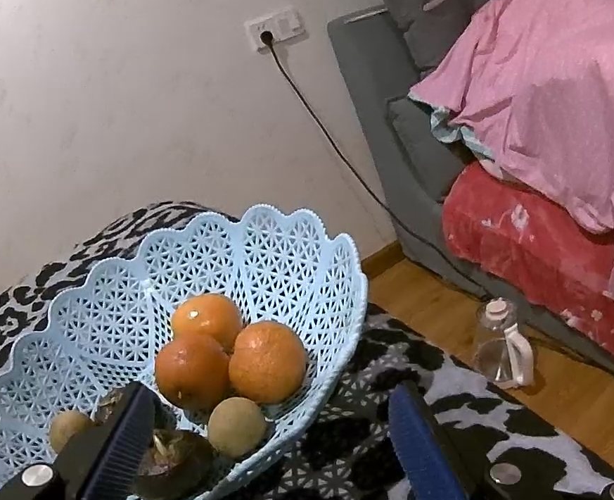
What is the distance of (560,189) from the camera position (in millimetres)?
839

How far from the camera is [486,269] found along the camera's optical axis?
112.2cm

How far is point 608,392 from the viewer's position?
80.6 centimetres

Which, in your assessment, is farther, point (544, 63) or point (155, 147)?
point (155, 147)

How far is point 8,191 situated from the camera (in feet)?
3.227

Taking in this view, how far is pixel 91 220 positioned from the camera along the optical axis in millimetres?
1114

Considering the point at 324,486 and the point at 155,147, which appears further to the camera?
the point at 155,147

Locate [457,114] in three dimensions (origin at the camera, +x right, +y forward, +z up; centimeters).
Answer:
(40.9, 107.9, 36.6)

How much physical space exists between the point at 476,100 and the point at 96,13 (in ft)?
3.431

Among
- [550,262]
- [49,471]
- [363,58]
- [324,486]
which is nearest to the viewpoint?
[49,471]

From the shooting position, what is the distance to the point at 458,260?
49.57 inches

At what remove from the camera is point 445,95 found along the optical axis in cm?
109.8

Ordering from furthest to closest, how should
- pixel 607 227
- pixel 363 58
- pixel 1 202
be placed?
pixel 363 58, pixel 1 202, pixel 607 227

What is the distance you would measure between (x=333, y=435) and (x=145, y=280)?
17.6cm

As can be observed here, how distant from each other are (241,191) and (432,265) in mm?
664

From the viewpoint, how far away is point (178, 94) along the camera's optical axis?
1129 millimetres

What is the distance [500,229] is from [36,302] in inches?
39.40

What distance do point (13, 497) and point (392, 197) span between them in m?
1.437

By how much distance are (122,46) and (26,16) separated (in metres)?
0.302

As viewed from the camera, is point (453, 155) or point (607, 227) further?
point (453, 155)

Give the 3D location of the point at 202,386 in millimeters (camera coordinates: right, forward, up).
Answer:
(-49, 193, -64)

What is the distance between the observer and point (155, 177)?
1.164 m

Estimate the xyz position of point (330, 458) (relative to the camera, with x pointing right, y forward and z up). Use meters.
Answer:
(0.011, 0.167, -0.087)
